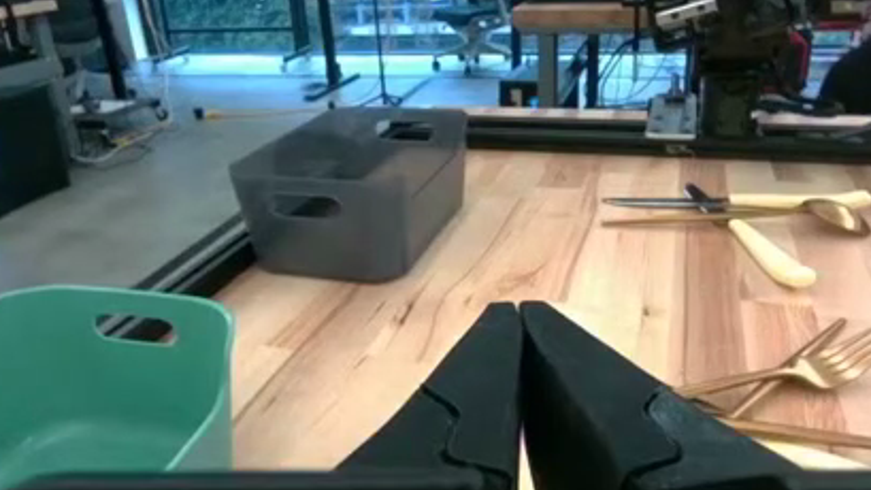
Moving the teal bin at [11, 397] over to the knife at [793, 273] requires a horizontal shift in the frame to the right.
In this shot, the vertical image direction of the teal bin at [11, 397] with respect to the knife at [793, 273] is down.
